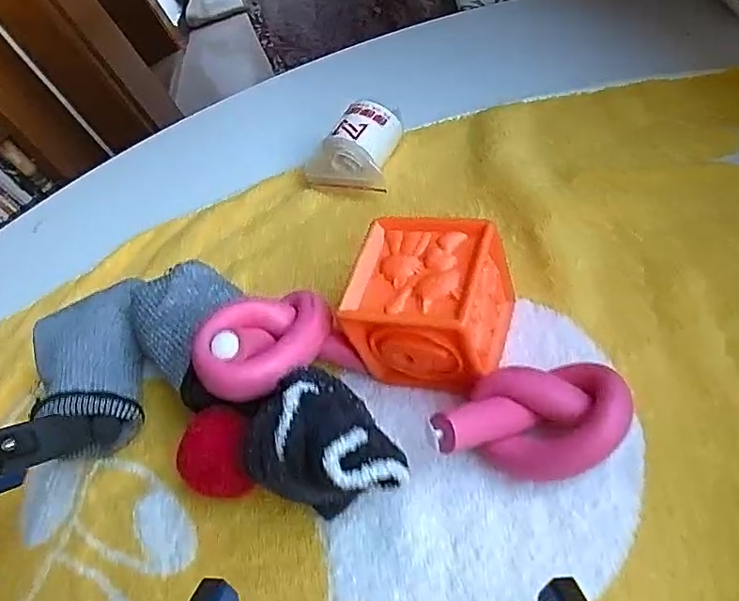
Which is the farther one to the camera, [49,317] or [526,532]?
[49,317]

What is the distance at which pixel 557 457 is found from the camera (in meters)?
0.185

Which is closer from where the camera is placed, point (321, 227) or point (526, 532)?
point (526, 532)

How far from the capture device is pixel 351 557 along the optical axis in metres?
0.207

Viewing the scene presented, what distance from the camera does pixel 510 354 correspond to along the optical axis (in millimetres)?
237

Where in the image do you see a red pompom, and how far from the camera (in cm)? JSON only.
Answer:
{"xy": [210, 461], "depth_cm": 21.7}

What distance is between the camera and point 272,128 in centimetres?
42.7

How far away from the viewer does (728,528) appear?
0.537ft

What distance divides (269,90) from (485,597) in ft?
1.419

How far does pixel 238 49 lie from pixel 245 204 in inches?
89.52

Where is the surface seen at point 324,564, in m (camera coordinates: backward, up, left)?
(-0.208, -0.103, 0.018)

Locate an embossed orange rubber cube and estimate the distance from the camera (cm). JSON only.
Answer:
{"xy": [426, 315], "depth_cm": 20.5}

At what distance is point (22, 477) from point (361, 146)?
25.2cm

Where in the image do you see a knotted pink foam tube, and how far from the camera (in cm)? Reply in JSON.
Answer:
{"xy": [539, 419], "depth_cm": 20.0}

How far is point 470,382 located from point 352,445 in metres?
0.072

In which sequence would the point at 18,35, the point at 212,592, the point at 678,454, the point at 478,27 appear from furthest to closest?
the point at 18,35
the point at 478,27
the point at 678,454
the point at 212,592

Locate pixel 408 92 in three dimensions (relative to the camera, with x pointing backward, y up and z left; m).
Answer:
(-0.393, 0.150, -0.026)

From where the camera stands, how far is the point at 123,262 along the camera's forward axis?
38.5 centimetres

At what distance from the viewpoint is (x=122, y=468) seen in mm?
276

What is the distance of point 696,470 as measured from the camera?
18.1 cm
